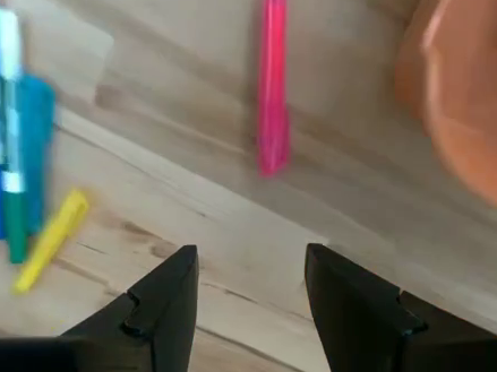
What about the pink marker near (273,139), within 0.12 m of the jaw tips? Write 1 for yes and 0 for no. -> 1
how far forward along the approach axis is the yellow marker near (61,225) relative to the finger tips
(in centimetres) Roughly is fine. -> ~9 cm.
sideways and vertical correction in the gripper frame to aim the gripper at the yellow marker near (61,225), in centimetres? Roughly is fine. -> 10 cm left / 3 cm down.
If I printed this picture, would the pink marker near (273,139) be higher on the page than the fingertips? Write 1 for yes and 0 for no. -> 1.
